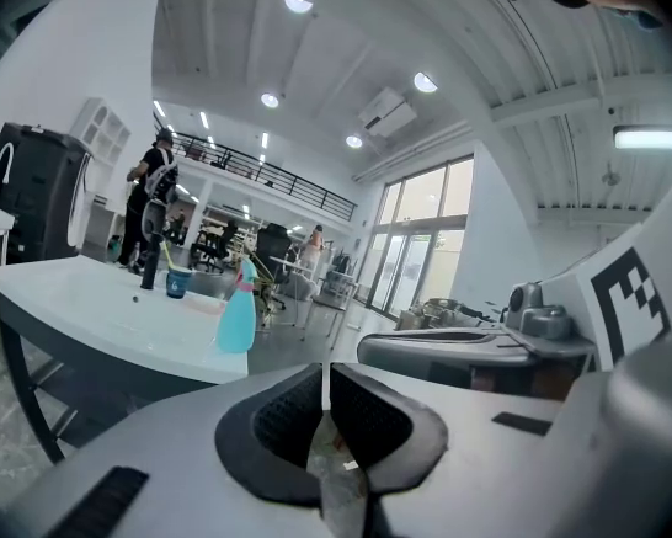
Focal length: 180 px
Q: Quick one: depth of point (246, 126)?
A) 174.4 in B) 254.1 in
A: A) 174.4 in
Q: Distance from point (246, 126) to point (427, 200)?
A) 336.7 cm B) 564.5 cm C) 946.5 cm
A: B) 564.5 cm
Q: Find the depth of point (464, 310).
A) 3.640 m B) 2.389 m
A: B) 2.389 m
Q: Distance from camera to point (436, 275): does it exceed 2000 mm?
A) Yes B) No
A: A) Yes
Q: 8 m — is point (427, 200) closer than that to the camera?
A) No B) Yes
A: B) Yes
